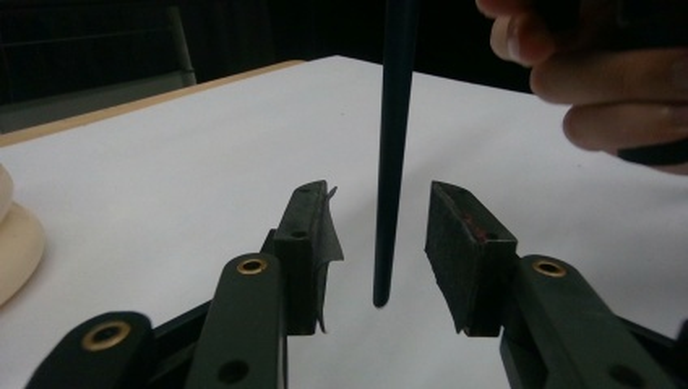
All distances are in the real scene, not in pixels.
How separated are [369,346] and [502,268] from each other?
0.329ft

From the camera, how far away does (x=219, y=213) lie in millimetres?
235

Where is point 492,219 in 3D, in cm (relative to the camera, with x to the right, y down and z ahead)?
(3.4, 0.6, 8.0)

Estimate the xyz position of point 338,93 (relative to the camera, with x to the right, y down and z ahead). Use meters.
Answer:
(-0.006, -0.127, 0.442)

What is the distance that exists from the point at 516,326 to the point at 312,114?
0.341 meters

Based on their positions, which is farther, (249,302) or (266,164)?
(266,164)

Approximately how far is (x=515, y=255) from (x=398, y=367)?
0.319 feet

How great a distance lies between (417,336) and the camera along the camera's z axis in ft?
0.523

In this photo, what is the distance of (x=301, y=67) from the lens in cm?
54.5

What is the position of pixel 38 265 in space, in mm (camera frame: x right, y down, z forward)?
(-161, 37, 184)

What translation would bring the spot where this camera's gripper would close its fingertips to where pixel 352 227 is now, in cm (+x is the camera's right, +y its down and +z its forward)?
(-0.4, 1.5, 11.2)

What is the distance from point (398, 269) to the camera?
0.195 m

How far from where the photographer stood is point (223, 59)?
2039 millimetres

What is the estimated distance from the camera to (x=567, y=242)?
21.6 centimetres

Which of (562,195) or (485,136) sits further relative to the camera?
(485,136)

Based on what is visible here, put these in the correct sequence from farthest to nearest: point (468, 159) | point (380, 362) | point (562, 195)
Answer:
point (468, 159) > point (562, 195) > point (380, 362)

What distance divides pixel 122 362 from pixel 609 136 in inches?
6.24

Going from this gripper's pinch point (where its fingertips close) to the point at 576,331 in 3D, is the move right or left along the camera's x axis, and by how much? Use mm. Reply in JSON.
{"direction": "right", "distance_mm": 25}

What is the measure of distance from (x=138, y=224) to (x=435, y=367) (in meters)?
0.195

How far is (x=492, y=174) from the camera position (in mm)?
286

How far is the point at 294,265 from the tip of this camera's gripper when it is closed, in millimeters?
43

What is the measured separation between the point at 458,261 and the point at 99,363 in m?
0.069

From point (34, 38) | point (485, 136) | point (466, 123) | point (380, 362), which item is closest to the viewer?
point (380, 362)

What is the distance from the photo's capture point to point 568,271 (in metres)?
0.068

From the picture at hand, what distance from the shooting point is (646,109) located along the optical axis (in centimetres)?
11.9

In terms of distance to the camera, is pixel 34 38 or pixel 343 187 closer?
pixel 343 187

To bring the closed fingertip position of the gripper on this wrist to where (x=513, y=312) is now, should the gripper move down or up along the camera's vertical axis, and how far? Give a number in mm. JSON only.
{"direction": "down", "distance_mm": 17}
